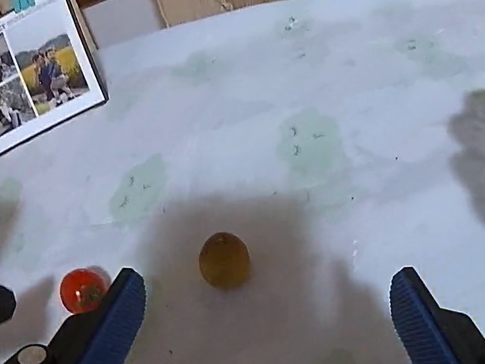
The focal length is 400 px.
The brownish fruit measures 2.5 cm across.
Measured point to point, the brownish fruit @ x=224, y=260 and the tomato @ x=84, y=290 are 8.0 cm apart.
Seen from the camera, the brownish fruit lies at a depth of 18.5 cm.
